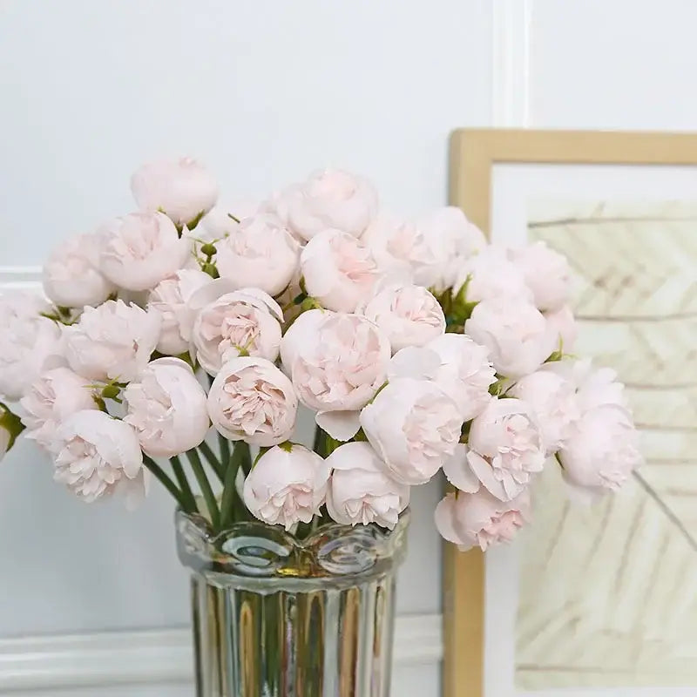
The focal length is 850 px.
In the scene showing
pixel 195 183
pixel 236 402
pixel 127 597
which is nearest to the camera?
pixel 236 402

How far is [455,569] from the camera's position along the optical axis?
0.83 m

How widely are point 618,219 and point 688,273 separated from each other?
0.10 m

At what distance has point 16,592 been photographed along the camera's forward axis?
823mm

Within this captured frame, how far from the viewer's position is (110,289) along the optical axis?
2.04 ft

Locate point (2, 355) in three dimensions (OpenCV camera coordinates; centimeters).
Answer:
(-24, 0, 59)

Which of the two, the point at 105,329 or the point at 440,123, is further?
the point at 440,123

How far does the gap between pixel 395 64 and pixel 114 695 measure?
0.69 meters

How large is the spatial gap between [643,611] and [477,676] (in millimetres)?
189

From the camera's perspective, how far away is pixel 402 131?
0.85 m

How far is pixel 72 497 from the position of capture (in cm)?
83

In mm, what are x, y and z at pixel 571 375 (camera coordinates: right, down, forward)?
(172, 20, 652)

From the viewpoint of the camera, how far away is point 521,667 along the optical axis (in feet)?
2.80

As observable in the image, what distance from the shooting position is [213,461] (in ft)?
2.14

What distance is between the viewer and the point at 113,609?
2.74ft

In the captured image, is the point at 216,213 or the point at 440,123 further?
the point at 440,123

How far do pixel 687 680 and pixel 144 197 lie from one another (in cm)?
72

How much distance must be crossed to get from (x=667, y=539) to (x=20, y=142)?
0.76 metres

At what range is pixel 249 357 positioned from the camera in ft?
1.73

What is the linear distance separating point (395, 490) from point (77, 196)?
1.52 feet

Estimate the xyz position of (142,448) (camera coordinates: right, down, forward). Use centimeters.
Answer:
(-14, 7, 56)

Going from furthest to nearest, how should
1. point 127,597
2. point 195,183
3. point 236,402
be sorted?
point 127,597 → point 195,183 → point 236,402

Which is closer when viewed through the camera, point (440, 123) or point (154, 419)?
point (154, 419)
